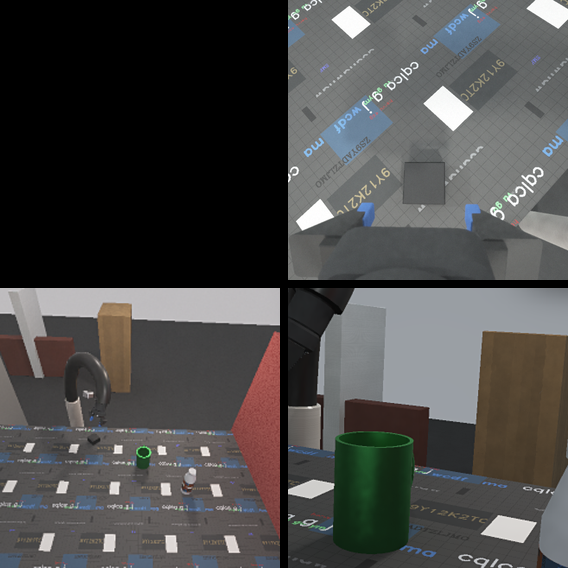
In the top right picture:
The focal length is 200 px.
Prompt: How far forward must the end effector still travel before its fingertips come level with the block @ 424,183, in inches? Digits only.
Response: 3.3

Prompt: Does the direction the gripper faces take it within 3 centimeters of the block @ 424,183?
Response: yes

